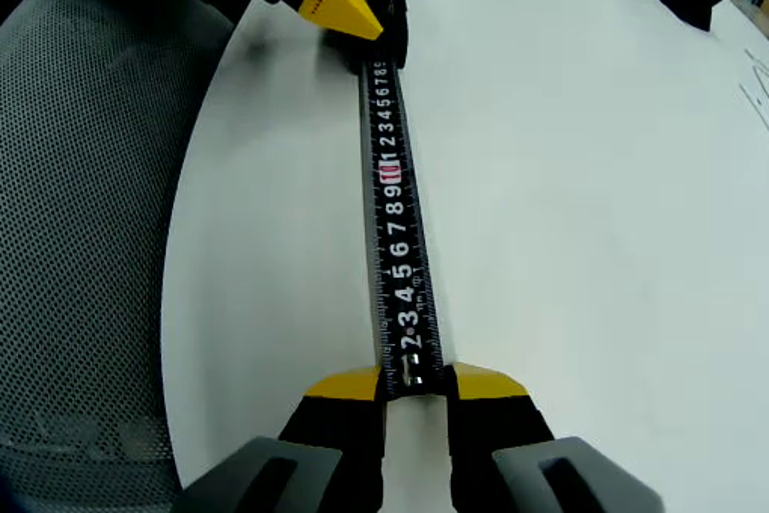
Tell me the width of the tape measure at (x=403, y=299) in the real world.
2.5 cm.
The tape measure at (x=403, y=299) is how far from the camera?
12.7 cm.
